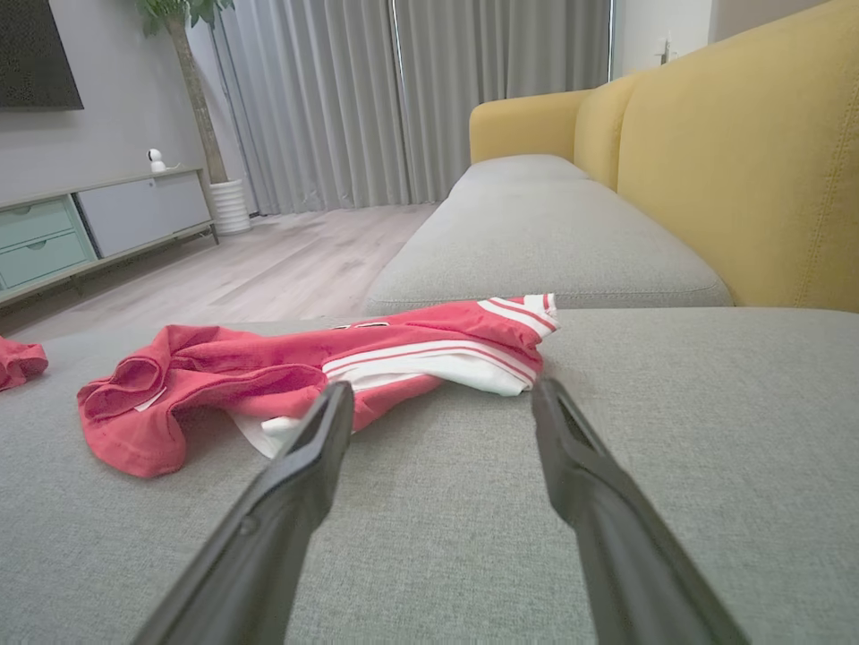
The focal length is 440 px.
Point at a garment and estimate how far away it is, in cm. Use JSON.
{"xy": [187, 356], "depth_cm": 37.1}
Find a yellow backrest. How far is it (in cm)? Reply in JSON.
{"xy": [815, 140], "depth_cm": 47.3}
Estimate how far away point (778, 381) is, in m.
0.301
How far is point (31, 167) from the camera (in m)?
2.086
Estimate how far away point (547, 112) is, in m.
2.495
